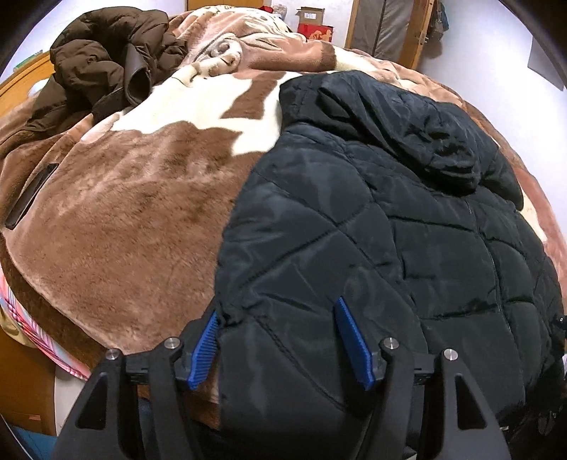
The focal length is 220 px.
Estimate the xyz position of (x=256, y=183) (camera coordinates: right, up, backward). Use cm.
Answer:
(-1.7, 4.2, -15.0)

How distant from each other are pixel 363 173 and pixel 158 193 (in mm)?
190

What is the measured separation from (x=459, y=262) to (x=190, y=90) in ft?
1.717

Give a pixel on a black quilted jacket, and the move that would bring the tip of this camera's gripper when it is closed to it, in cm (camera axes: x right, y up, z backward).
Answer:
[372, 230], offset (6.3, 4.3, -1.0)

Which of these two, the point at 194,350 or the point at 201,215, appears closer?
the point at 194,350

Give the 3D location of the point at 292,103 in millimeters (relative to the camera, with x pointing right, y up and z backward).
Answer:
(17, 189, -252)

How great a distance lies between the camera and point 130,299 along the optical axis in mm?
119

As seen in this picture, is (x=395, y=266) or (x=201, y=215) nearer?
(x=395, y=266)

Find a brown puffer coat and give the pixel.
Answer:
(106, 67)

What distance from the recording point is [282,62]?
18.47 inches

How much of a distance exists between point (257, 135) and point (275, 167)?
0.138 metres

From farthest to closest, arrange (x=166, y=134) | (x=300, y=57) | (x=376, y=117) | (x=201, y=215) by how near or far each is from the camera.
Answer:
(x=300, y=57)
(x=166, y=134)
(x=376, y=117)
(x=201, y=215)

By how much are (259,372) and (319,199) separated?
109 millimetres

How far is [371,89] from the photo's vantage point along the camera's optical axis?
0.775 feet

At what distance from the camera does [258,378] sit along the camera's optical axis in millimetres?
79

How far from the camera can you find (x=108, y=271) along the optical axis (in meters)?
0.131

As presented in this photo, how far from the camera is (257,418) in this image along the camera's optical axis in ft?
0.222

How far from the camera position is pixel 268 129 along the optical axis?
27.6 centimetres

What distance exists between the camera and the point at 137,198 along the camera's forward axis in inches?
6.79
